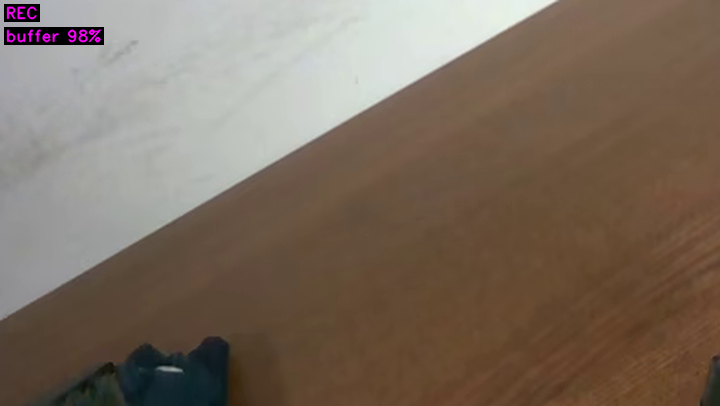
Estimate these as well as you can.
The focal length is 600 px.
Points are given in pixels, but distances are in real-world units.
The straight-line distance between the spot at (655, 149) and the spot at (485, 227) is 126 mm.
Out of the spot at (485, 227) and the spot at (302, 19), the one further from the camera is the spot at (302, 19).
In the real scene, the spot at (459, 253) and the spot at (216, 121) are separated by 326 mm, point to point.
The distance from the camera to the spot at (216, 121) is 611 mm.
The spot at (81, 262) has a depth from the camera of 637 mm.
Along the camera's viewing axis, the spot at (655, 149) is 379 mm out.
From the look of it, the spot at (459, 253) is 390 mm from the camera.
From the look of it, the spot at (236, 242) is 540 mm from the camera.
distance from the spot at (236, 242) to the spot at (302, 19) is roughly 227 mm
